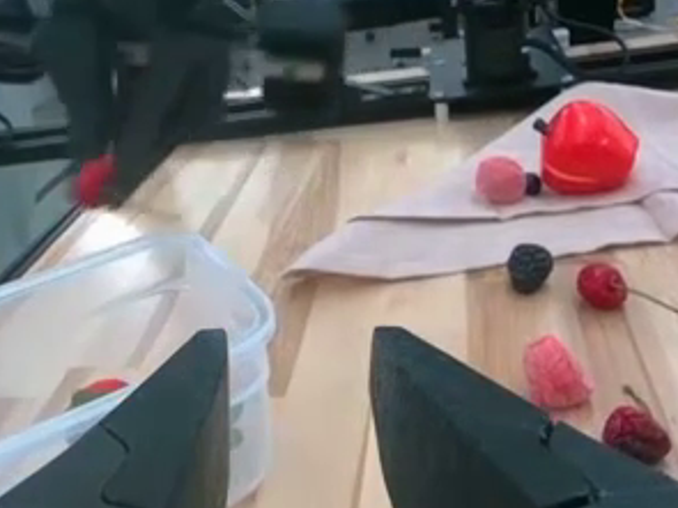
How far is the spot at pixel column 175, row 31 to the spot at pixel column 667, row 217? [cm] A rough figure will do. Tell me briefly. Roughly 32 centimetres in a straight line.
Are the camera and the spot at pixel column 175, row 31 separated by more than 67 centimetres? Nope
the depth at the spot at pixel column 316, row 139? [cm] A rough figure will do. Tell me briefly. Maybe 71 centimetres.
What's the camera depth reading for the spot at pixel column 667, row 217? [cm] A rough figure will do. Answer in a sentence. That's 48 centimetres.
